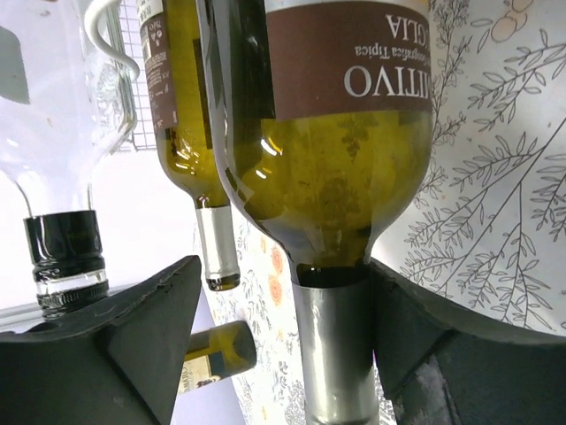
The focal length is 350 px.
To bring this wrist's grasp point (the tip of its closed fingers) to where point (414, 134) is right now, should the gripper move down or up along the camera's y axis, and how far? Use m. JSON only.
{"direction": "up", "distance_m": 0.044}

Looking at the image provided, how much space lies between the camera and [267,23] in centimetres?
9.2

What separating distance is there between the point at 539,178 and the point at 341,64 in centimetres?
9.2

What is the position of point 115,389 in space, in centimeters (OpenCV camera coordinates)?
(-3.6, 3.7, 7.4)

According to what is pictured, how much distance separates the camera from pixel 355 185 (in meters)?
0.101

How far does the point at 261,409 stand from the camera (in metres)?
0.517

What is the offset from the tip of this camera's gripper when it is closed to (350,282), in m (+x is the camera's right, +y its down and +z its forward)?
(0.024, 0.003, -0.036)

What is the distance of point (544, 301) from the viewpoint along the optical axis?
0.435ft

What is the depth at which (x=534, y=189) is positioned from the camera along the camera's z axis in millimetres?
130

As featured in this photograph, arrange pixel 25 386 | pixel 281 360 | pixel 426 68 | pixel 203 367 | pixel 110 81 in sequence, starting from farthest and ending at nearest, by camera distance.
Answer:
1. pixel 203 367
2. pixel 281 360
3. pixel 110 81
4. pixel 426 68
5. pixel 25 386

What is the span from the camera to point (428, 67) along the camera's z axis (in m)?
0.108

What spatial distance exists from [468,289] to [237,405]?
26.69 inches

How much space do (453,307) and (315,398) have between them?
0.205 feet

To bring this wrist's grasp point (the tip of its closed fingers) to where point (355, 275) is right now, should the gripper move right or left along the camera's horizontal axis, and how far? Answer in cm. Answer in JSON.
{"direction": "right", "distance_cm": 2.6}

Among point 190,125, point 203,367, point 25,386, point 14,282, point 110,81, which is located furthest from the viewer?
point 14,282

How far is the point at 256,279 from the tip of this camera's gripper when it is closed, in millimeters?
310

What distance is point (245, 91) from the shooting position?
100 millimetres

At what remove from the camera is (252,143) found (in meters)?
0.103

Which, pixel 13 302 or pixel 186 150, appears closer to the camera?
pixel 186 150

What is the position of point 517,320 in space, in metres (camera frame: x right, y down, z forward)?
(0.098, 0.044, 0.143)

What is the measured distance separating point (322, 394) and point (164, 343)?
0.057m

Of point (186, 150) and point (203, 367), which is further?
point (203, 367)

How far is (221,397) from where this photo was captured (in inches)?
28.22

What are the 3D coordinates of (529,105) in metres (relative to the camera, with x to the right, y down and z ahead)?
(0.092, -0.041, 0.128)

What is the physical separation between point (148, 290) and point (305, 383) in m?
0.069

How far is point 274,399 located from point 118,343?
435 mm

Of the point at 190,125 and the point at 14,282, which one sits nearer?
the point at 190,125
